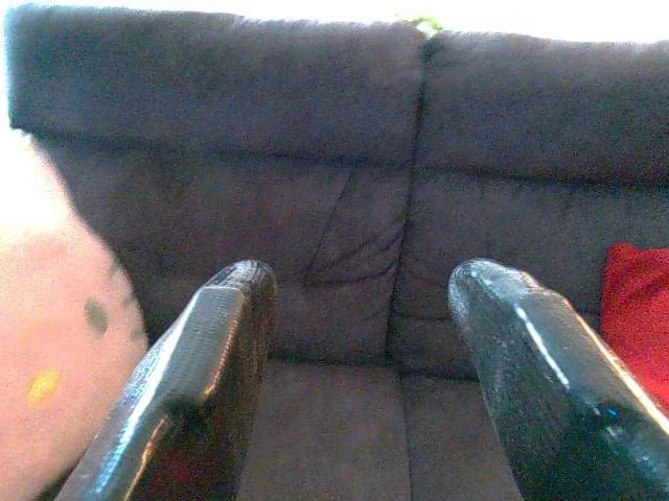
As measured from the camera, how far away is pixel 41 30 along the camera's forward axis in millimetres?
597

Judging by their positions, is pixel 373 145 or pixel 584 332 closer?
pixel 584 332

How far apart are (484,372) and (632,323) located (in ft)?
1.96

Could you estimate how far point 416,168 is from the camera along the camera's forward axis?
24.97 inches

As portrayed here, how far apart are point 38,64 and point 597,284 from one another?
864mm

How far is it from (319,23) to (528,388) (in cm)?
62.4

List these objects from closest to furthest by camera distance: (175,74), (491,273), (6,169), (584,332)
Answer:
(584,332) → (491,273) → (6,169) → (175,74)

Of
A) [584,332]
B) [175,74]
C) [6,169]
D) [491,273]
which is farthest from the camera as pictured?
[175,74]

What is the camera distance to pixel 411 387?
0.64m

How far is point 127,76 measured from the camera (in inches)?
23.46

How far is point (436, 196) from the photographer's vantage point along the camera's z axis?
0.63 m

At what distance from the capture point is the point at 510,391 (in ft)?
0.24

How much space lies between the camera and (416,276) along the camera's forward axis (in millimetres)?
646

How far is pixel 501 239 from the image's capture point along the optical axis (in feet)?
2.02

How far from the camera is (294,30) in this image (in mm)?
583

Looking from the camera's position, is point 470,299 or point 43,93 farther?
point 43,93

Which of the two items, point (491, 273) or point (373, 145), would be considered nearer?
point (491, 273)

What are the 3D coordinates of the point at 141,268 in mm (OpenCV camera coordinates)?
(-295, 31, 631)

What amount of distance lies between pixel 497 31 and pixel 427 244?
319 mm

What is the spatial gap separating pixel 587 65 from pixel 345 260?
0.42 meters

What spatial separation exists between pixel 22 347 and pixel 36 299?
0.05 metres

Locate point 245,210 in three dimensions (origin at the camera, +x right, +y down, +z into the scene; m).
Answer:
(-0.139, -0.056, 0.628)

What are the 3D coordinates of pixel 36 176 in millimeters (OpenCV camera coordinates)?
(-359, -84, 498)
